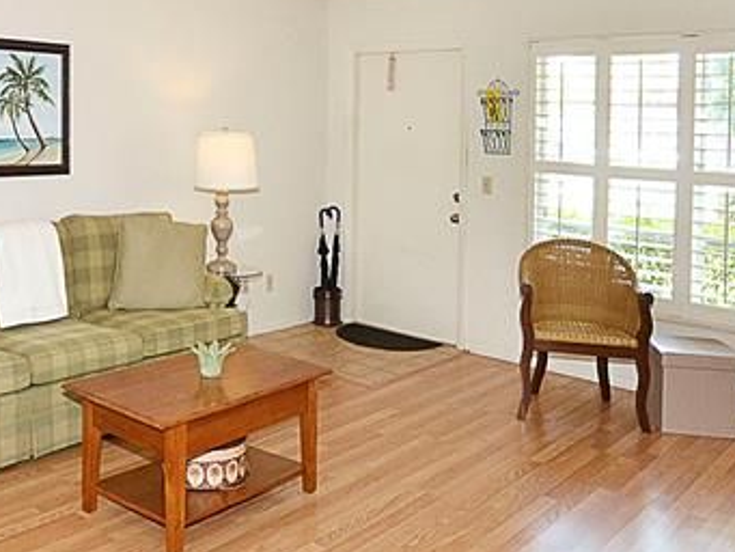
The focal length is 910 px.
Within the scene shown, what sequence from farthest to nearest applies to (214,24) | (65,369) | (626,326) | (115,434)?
1. (214,24)
2. (626,326)
3. (65,369)
4. (115,434)

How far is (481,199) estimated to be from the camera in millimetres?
6128

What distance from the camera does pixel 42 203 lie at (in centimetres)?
487

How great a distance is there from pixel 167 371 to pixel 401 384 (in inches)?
80.9

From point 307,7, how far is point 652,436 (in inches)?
149

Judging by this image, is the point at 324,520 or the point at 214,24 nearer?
the point at 324,520

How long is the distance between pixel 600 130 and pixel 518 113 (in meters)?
0.56

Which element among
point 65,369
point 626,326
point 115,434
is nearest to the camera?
point 115,434

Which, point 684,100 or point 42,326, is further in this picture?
point 684,100

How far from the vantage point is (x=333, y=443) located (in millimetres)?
4423

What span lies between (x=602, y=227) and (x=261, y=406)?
2869 mm

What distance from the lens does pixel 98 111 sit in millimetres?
5119

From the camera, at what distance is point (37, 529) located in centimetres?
334

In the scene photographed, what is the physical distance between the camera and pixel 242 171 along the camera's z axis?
541 centimetres

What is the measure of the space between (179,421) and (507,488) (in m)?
1.55

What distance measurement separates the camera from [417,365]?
5869mm

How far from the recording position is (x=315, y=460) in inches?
149

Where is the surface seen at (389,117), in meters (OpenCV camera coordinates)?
(0.14, -1.15, 6.57)

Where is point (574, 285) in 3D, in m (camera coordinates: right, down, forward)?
(1.11, 0.04, 5.09)

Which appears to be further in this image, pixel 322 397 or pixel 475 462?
pixel 322 397

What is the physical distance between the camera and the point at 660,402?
4788mm

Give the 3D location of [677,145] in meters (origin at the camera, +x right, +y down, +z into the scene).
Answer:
(1.72, -0.74, 5.28)

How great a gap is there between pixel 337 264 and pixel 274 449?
2.77 meters
